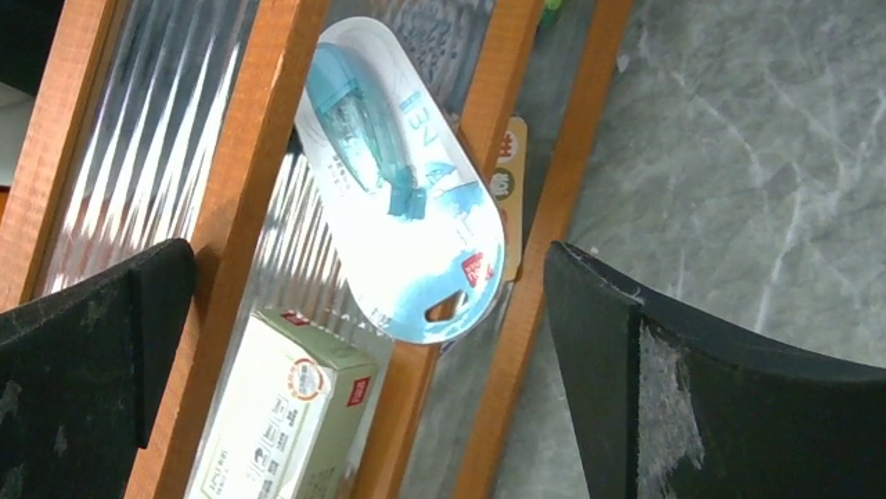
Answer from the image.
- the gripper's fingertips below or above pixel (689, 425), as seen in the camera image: Above.
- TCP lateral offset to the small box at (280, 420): Left 1.6 inches.
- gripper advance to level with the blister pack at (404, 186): 3.5 inches.
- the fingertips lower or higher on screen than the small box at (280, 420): Higher.
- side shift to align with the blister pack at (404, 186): Right 0.4 inches.
